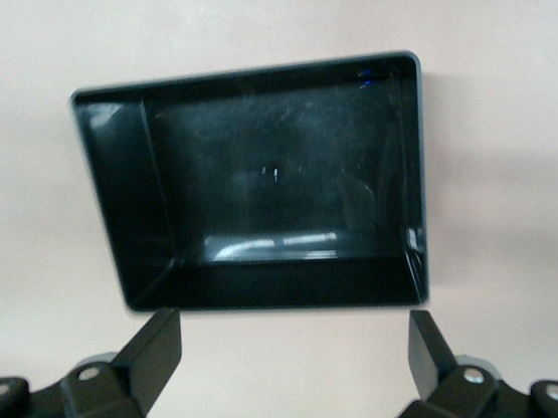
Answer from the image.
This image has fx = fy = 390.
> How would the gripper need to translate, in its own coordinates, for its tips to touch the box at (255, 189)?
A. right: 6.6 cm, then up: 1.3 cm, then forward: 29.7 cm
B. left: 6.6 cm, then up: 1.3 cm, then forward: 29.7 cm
B. left: 6.6 cm, then up: 1.3 cm, then forward: 29.7 cm
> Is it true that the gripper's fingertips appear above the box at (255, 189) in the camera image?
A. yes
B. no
B. no
